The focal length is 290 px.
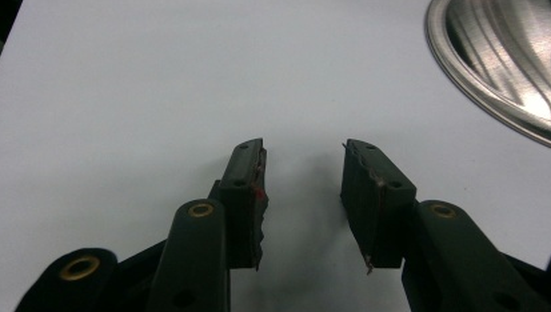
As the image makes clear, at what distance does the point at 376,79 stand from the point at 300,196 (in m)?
0.073

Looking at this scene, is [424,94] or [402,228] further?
[424,94]

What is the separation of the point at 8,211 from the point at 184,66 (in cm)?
9.4

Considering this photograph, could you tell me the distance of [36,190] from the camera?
0.373ft

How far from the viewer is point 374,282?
9.5cm

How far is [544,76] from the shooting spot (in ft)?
0.467

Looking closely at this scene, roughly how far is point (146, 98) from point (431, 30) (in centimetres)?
15.0

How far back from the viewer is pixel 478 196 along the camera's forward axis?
0.359 ft

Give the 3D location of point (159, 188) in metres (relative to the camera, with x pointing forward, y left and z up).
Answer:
(0.113, 0.045, -0.013)

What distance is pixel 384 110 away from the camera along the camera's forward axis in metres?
0.131

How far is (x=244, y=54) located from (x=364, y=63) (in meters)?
0.062

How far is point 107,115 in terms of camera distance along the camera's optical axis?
0.132 m

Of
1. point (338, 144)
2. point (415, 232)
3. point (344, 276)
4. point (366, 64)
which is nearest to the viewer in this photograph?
point (415, 232)

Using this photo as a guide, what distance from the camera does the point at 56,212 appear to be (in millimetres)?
109

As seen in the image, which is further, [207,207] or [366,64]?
[366,64]

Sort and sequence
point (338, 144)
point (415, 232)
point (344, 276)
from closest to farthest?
point (415, 232) → point (344, 276) → point (338, 144)

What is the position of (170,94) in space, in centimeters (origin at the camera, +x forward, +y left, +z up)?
(13.8, 5.0, 3.0)

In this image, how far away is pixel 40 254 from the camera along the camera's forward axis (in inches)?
3.99

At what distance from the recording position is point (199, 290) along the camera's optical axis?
4.7cm

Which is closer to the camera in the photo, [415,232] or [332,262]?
[415,232]

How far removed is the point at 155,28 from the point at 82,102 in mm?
59

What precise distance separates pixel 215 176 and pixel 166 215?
2.3cm

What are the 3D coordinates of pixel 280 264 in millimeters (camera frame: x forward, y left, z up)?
(98, -2, -37)
